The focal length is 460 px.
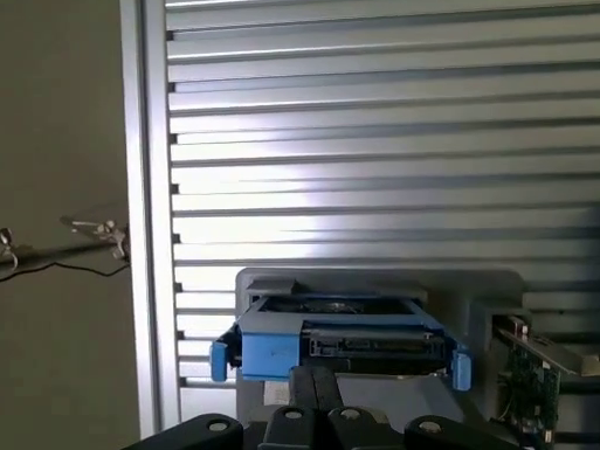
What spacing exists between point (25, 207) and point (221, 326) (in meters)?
1.168

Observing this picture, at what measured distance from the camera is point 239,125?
0.368m

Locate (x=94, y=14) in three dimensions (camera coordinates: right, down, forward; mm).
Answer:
(-561, -574, 1250)

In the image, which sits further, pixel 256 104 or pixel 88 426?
pixel 88 426

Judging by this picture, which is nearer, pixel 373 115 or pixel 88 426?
pixel 373 115

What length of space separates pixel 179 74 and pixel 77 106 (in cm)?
104.7

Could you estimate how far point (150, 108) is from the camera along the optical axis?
376 mm

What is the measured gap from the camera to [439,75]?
35.7 centimetres

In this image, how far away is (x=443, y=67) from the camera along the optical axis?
356 mm

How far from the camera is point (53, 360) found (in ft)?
4.224

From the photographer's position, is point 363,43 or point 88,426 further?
point 88,426

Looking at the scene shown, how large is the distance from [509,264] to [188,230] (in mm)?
252

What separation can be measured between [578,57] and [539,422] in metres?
0.258

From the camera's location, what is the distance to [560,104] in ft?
1.155

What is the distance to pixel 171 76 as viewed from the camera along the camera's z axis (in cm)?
37.1

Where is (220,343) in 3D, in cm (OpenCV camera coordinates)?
(-3.7, 5.5, 20.9)

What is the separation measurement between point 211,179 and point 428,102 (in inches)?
7.00

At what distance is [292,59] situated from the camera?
36.4 cm

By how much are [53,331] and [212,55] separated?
1.208 m

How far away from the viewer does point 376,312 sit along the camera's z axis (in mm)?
278

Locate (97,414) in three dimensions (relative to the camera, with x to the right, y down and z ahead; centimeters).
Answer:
(-59.2, 55.4, 128.0)

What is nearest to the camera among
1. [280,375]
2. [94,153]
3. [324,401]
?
[324,401]

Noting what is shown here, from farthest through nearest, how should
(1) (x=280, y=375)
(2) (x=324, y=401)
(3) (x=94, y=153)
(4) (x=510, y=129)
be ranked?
(3) (x=94, y=153), (4) (x=510, y=129), (1) (x=280, y=375), (2) (x=324, y=401)
